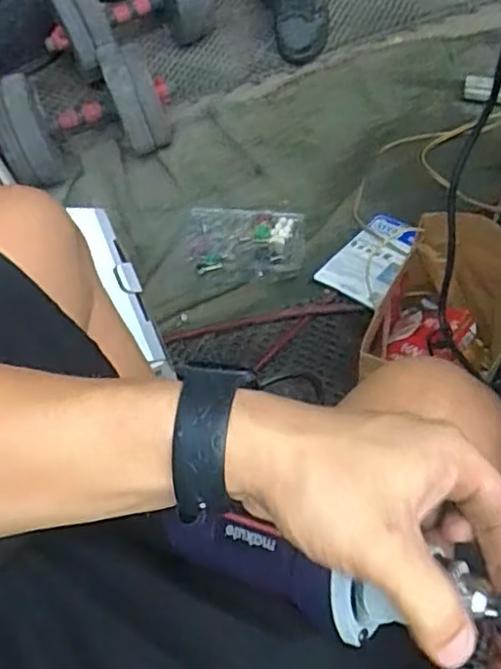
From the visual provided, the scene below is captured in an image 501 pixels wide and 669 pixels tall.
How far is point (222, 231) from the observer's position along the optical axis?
1.14m

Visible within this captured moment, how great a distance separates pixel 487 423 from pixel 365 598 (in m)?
0.16

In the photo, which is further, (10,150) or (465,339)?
(10,150)

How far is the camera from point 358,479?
0.25 meters

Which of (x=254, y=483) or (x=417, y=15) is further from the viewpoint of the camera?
(x=417, y=15)

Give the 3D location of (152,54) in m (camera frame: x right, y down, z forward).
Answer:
(-0.203, -0.585, 1.371)

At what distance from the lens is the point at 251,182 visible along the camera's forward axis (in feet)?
3.95

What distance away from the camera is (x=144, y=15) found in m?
1.38

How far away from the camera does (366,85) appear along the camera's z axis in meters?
1.32

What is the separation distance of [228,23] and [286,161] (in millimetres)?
378

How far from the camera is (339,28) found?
137.5cm

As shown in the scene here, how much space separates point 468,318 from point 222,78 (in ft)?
2.56

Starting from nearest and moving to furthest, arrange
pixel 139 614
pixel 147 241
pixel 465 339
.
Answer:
pixel 139 614, pixel 465 339, pixel 147 241

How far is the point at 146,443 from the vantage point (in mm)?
270

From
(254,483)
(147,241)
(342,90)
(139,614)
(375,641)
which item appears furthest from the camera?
(342,90)

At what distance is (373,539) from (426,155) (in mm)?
1104

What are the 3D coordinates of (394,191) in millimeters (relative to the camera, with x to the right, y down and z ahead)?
(267, -265, 1200)

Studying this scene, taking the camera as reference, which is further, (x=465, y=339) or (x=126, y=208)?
(x=126, y=208)

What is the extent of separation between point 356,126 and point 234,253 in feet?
1.27

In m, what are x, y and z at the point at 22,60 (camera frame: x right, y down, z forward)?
(-0.455, -0.548, 1.330)

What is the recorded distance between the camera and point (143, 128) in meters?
1.20

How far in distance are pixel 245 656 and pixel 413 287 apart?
2.290ft

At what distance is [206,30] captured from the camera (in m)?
1.37
